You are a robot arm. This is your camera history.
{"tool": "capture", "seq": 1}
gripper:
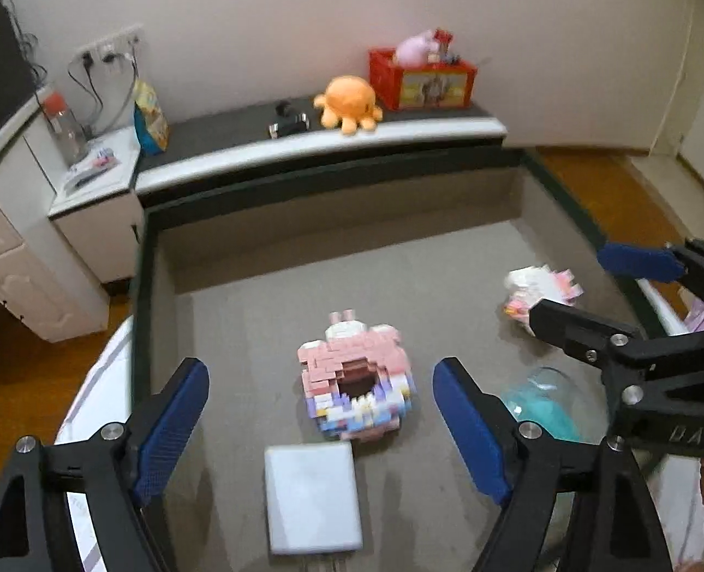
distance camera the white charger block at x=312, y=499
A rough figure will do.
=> ~12 centimeters.
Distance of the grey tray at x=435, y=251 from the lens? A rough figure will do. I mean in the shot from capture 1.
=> ~23 centimeters.
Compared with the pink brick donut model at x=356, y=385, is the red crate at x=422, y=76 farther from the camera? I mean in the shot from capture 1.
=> Yes.
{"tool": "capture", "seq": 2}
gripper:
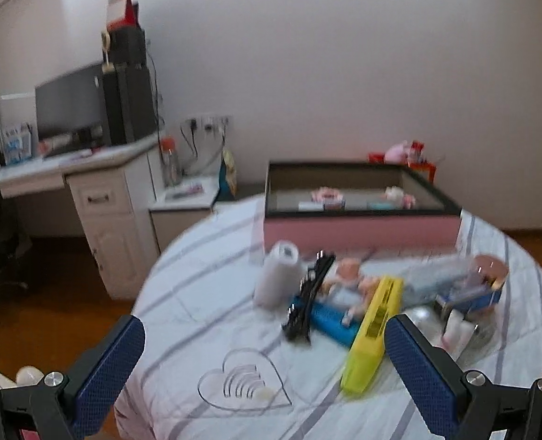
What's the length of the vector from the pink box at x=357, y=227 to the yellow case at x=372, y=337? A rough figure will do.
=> ~17 centimeters.
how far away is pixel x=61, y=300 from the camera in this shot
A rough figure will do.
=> ~124 centimeters.
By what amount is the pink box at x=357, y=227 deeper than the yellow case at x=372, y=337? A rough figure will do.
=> ~15 centimeters.
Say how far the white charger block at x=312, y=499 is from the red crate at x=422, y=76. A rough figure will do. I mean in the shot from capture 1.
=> ~109 centimeters.
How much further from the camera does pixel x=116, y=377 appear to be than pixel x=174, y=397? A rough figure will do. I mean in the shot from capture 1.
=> ~8 centimeters.
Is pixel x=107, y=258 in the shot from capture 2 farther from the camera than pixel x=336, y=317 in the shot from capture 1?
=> Yes.
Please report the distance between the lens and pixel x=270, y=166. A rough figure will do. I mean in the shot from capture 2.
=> ~55 centimeters.
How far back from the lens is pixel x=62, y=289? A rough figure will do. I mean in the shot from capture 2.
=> ~133 centimeters.
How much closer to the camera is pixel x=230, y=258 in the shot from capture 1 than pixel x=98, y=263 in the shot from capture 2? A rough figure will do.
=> 98 centimeters.
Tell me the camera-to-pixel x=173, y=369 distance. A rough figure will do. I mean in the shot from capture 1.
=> ~16 centimeters.
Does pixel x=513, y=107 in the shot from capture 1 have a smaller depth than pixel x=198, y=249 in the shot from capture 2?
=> No.
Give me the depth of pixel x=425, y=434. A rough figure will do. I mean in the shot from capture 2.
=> ~14 centimeters.
